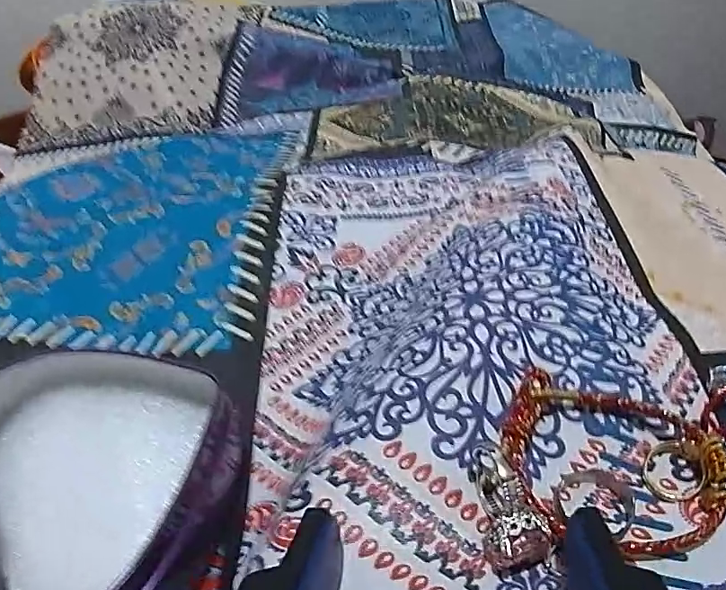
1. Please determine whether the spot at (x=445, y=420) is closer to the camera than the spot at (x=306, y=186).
Yes.
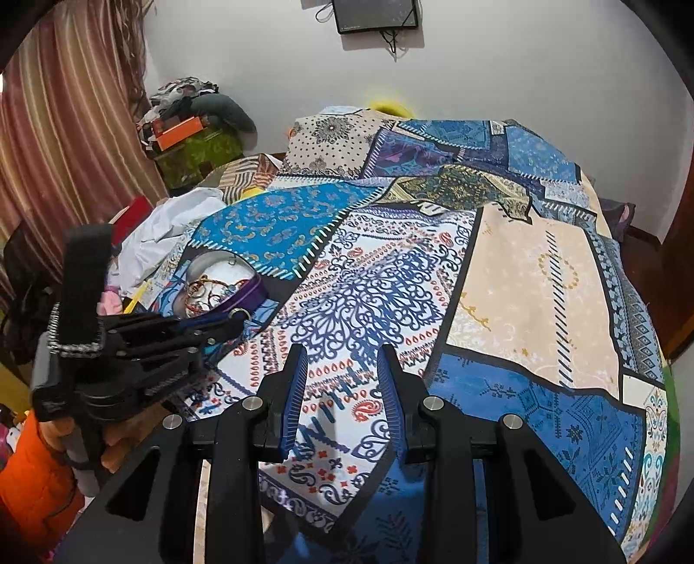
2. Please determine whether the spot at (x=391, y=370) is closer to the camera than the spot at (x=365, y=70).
Yes.
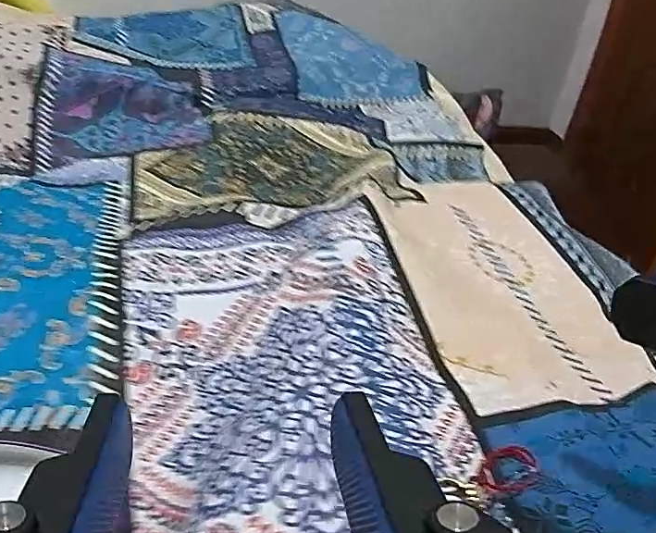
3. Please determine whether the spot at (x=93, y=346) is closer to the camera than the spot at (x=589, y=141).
Yes.
